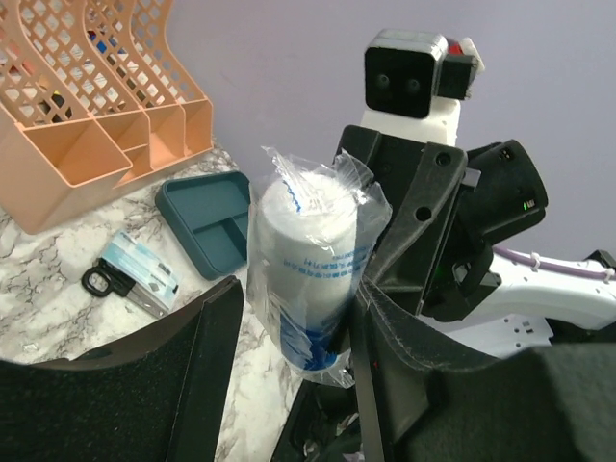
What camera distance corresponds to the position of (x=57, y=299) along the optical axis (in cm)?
35.8

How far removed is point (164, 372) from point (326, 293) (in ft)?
0.196

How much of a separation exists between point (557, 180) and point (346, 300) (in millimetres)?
673

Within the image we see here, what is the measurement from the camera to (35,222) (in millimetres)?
359

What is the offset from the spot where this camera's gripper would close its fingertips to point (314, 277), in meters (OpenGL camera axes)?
(0.008, 0.006, 0.039)

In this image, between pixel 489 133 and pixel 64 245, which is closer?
pixel 64 245

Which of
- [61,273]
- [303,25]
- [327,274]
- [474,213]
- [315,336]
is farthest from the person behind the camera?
[303,25]

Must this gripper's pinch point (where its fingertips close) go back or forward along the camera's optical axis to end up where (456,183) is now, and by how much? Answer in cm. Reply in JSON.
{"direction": "forward", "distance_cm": 4.6}

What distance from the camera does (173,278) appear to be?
47.9cm

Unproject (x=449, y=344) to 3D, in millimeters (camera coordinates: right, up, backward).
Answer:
(29, -23, -79)

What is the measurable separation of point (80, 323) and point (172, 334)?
13.56 inches

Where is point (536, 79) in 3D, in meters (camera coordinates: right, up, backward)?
(0.357, 0.248, -0.592)

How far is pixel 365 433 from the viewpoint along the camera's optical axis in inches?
3.54

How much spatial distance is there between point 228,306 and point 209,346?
2.3cm

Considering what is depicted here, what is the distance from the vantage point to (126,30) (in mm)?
505

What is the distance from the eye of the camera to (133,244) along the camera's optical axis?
0.451 meters

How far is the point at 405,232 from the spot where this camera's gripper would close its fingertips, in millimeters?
63

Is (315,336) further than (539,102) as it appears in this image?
No

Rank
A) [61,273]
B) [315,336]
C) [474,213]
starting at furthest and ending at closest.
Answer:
[61,273] → [474,213] → [315,336]

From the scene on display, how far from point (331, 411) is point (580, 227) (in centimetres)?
53.6

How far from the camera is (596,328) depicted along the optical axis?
1.329ft

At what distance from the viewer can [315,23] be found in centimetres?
64.5

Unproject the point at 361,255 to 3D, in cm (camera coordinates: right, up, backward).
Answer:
(1.5, -0.6, -11.5)

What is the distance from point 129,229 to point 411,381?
0.481 meters

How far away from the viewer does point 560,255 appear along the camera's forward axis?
0.691m

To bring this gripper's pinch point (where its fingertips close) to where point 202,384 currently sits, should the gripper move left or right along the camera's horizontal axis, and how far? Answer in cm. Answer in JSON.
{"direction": "left", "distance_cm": 1.7}

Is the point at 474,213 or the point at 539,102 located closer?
the point at 474,213
